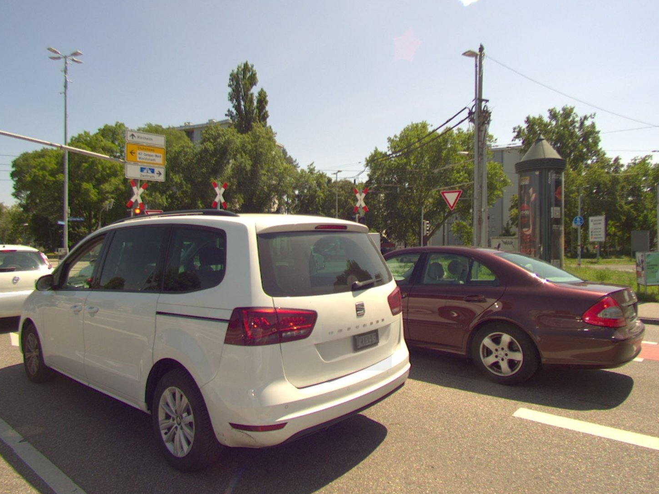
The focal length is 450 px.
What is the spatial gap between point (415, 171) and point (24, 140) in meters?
49.5

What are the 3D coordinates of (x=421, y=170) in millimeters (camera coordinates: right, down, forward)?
(12302, -9984, 61389)

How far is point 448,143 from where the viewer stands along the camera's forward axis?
209 feet

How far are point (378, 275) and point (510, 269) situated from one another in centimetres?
219

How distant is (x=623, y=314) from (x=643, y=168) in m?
93.5

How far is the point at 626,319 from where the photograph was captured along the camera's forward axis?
443cm

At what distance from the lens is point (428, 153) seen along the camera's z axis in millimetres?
69898

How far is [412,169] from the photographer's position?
59725 mm

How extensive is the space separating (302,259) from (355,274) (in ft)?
1.46

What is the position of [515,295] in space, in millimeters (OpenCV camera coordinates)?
(1911, 487, 4778)

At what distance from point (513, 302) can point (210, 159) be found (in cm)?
5274

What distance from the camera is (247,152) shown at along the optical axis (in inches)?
2252

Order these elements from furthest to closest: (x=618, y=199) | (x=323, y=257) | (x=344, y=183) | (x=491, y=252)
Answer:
(x=618, y=199) > (x=344, y=183) > (x=491, y=252) > (x=323, y=257)

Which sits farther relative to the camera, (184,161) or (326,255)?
(184,161)

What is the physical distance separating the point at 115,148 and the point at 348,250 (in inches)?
2584

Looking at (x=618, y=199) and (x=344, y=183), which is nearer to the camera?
(x=344, y=183)

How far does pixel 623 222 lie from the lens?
8019 centimetres

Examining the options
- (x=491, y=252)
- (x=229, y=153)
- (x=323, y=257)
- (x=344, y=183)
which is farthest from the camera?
(x=344, y=183)

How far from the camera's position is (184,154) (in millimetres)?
52845

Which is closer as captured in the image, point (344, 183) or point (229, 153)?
point (229, 153)

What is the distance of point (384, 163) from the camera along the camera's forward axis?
214 feet

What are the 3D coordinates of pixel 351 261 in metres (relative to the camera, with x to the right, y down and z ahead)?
(0.14, 0.09, 3.12)

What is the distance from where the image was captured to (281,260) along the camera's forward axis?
9.05 feet
